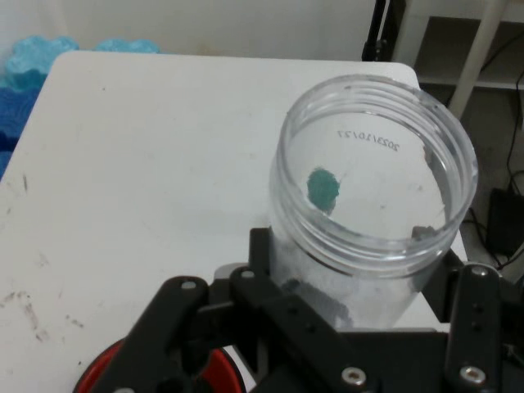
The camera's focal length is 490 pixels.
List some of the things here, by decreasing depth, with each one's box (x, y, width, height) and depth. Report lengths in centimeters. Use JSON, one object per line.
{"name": "white shelf", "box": [414, 18, 110, 71], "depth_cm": 143.5}
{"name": "black power adapter", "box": [486, 188, 38, 70], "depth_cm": 125.5}
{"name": "red round object", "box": [74, 340, 172, 53], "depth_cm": 46.5}

